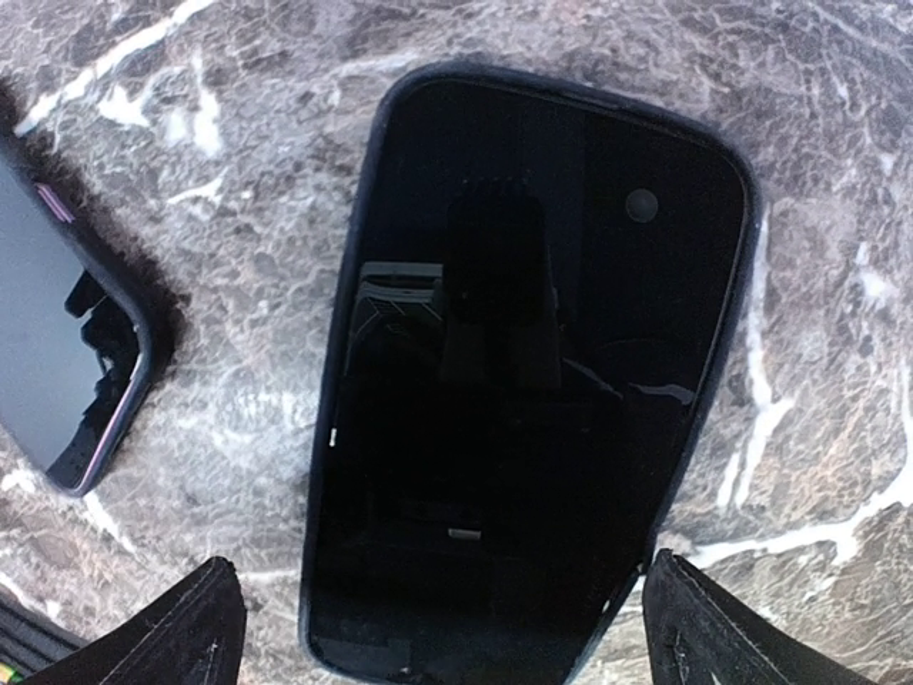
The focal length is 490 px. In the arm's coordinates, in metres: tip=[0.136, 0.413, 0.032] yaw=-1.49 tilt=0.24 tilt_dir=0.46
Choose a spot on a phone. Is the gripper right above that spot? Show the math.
Phone: at (547, 260)
Where the gripper would land: (451, 545)
Offset right in the image ~ 0.018 m
Offset up in the image ~ 0.066 m
Image right, in the arm's axes = (cos(yaw), sin(yaw)) = (cos(-1.49), sin(-1.49)) = (0.081, -0.997)
Image up, in the arm's axes = (-sin(yaw), cos(yaw)) = (0.997, 0.081)
Move = offset right * image right + offset up * image up = 0.018 * (0.081, -0.997) + 0.066 * (0.997, 0.081) = (0.067, -0.013) m
New position = tip + move = (0.136, 0.413) + (0.067, -0.013) = (0.203, 0.400) m
Distance to move = sqrt(0.067**2 + (-0.013)**2) = 0.068 m
Lined up (within 0.02 m)? 0.068 >= 0.02, so no
